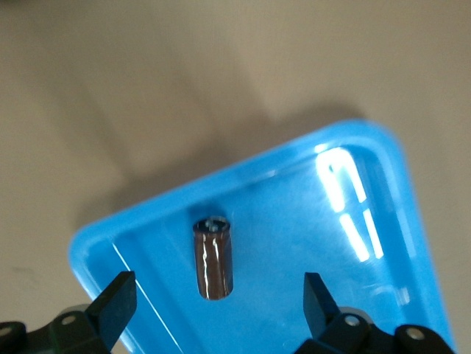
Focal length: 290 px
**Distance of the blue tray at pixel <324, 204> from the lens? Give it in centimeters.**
~22.4 cm.

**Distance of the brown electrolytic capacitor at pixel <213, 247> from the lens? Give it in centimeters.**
~20.1 cm.

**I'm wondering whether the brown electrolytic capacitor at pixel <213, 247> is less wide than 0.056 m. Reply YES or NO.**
YES.

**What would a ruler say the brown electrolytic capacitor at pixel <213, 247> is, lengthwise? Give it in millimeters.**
~61 mm.

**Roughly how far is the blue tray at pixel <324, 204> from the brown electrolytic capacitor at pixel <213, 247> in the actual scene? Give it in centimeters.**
~9.3 cm.

